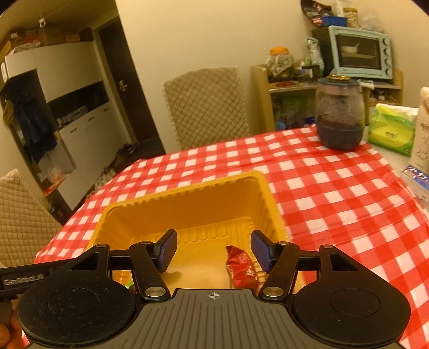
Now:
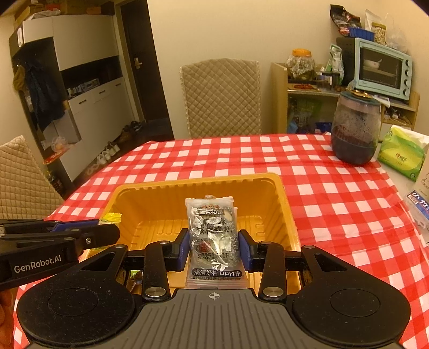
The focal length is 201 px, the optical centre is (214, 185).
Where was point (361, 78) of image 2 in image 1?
[341, 65]
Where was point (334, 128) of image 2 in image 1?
[318, 118]
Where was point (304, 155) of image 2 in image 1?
[291, 150]
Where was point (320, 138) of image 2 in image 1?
[306, 131]
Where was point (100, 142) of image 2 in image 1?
[96, 169]
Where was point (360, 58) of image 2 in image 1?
[337, 45]
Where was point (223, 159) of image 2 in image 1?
[210, 166]
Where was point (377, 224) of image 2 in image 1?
[376, 206]
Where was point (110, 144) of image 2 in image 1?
[106, 169]
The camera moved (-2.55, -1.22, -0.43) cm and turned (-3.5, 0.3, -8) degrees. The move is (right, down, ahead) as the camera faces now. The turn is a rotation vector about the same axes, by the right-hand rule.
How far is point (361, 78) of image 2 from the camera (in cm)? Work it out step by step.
Same point in image 1: (341, 65)
Lens distortion: too large to triangulate
Depth ≈ 73.6 cm
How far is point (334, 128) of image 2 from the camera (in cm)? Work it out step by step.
Same point in image 1: (318, 118)
Lens distortion: too large to triangulate
Depth ≈ 40.3 cm
